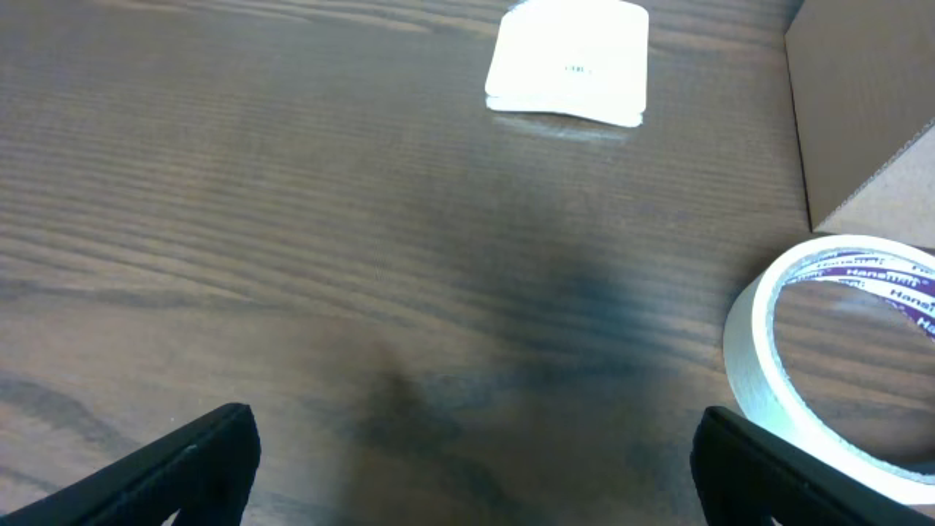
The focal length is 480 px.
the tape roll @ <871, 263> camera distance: 178mm
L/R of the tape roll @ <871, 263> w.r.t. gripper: right
